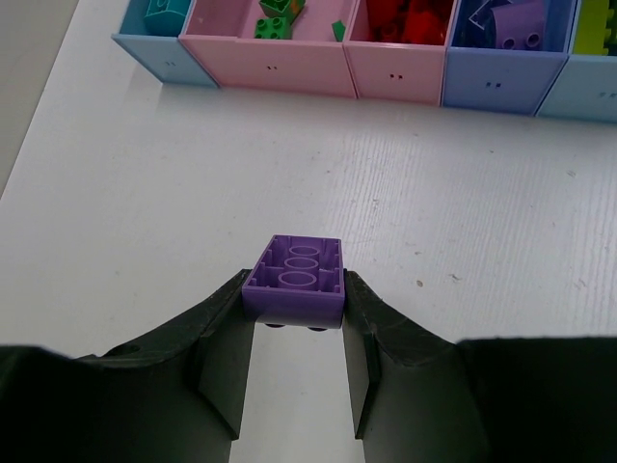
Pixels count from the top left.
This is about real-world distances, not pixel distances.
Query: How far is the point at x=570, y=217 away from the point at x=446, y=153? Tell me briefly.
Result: Estimated: 10.5 cm.
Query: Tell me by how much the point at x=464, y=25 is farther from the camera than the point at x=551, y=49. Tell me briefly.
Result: Looks like 4.1 cm.
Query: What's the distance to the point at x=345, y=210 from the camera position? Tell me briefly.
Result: Roughly 33.1 cm from the viewpoint.
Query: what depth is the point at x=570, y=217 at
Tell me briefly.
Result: Around 28.3 cm.
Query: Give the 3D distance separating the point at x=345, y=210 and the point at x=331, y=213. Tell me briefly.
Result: Approximately 1.3 cm.
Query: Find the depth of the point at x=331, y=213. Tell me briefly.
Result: 33.4 cm.
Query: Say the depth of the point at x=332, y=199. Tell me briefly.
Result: Depth: 33.6 cm.
